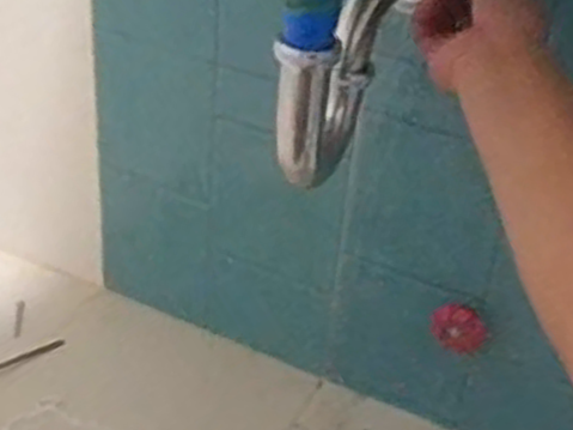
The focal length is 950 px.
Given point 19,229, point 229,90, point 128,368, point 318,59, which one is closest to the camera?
point 318,59

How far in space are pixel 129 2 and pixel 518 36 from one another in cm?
47.4

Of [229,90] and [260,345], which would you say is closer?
[229,90]

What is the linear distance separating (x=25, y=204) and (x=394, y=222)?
21.36 inches

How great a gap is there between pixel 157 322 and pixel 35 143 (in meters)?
0.285

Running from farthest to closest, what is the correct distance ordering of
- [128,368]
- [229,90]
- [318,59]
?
[128,368] > [229,90] > [318,59]

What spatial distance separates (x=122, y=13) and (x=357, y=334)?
1.348ft

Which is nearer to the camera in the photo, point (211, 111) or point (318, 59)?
point (318, 59)

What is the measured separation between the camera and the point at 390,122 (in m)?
0.865

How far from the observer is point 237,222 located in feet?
3.381

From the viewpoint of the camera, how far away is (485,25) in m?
0.603

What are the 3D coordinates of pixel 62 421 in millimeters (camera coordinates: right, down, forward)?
(-229, 211, 978)

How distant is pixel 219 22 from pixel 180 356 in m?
0.390

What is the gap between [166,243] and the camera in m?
1.094

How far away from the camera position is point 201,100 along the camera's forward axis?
0.969 m

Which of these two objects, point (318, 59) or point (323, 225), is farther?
point (323, 225)

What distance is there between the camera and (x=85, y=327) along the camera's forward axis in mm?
1101

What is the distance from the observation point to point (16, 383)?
101.6cm

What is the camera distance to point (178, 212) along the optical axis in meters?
1.064

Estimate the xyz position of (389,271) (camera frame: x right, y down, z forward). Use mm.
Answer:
(104, 57, 962)

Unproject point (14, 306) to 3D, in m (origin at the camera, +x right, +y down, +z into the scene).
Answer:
(-0.317, 0.106, 1.113)

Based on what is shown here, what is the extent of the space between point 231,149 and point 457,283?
0.879 ft

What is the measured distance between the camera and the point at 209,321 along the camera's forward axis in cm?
111.8
